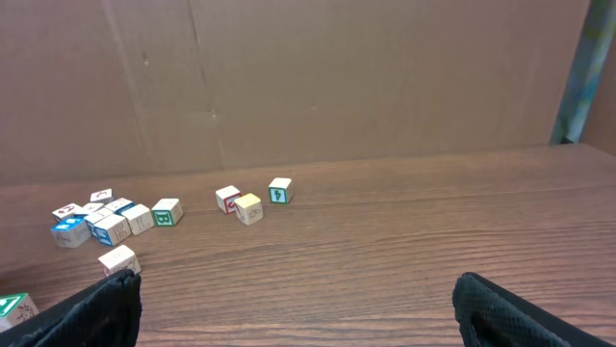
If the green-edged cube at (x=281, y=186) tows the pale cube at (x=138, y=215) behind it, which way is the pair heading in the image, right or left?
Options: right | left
right

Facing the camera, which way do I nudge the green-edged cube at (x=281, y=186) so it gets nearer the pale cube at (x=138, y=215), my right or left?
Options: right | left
right

